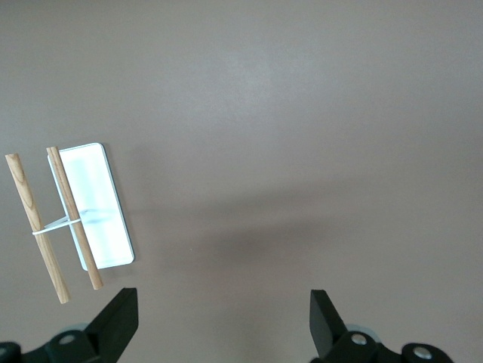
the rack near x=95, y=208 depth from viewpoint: 22.0 in
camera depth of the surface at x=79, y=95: 20.7 in
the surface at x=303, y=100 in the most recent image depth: 20.2 in
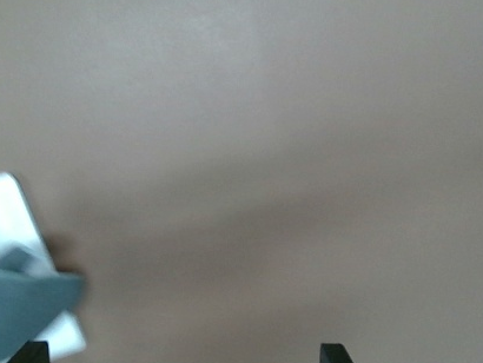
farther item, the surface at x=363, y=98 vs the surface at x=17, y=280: the surface at x=363, y=98
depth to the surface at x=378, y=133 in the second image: 22.3 in
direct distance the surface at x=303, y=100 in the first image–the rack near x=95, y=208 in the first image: 17.2 in
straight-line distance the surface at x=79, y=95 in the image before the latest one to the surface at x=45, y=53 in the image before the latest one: 3.6 in
